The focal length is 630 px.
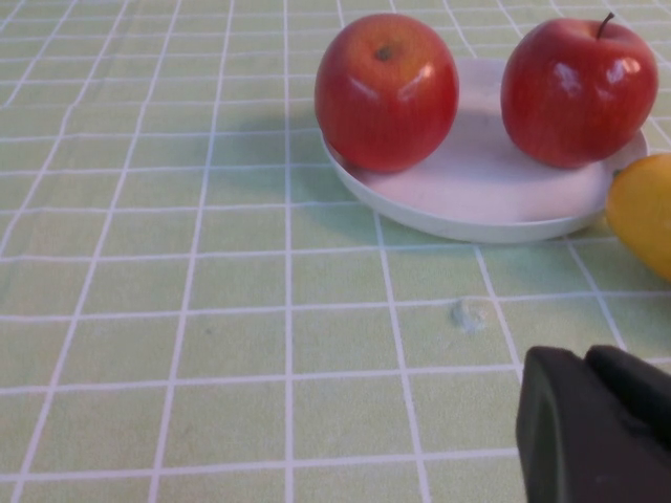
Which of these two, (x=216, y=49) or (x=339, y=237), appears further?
(x=216, y=49)

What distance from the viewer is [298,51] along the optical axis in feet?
1.648

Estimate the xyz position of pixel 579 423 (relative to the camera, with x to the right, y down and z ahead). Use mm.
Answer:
(32, 21, 83)

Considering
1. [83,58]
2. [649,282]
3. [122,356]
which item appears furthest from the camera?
[83,58]

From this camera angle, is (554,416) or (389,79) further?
(389,79)

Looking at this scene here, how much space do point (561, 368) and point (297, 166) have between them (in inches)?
11.63

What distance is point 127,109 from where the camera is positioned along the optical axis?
1.424 feet

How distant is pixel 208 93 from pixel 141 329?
22.2cm

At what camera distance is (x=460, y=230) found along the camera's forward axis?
0.314m

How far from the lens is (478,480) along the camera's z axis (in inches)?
9.01

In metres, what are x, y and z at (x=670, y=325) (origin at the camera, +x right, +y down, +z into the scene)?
(0.150, 0.029, 0.283)

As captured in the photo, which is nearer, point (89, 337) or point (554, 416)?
point (554, 416)

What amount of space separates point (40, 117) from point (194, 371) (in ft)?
0.828

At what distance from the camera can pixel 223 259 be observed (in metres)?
0.319

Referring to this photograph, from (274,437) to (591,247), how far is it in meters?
0.189

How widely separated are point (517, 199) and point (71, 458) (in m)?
0.253

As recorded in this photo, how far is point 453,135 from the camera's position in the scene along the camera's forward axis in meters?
0.399

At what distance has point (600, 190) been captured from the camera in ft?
1.171

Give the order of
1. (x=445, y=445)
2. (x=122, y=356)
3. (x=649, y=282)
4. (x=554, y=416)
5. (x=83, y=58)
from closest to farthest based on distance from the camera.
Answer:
(x=554, y=416) < (x=445, y=445) < (x=122, y=356) < (x=649, y=282) < (x=83, y=58)

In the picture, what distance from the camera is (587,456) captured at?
0.075 metres

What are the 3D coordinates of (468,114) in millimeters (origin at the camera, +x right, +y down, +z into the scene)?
(90, -96, 420)

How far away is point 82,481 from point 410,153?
0.724 ft

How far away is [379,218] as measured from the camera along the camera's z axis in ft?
1.123
